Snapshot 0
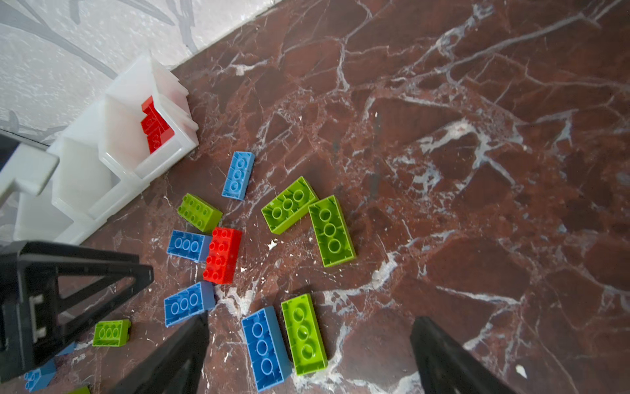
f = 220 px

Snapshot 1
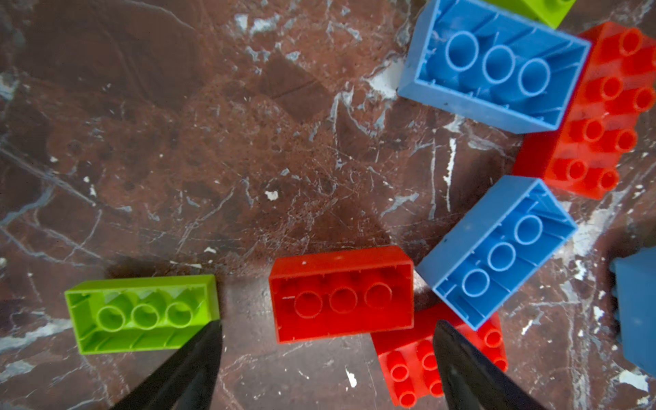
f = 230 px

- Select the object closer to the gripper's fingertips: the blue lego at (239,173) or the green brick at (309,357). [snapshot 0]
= green brick
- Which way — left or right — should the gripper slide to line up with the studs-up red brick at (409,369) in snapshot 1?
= right
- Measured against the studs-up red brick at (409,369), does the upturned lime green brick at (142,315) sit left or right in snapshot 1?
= left
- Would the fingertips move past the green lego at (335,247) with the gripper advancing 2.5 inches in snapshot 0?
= no
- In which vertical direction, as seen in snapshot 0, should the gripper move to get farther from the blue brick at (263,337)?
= up
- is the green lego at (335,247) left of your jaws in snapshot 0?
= no
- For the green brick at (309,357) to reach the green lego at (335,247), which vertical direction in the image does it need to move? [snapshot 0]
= up
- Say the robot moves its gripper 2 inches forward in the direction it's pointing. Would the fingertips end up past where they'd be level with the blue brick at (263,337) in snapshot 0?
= no
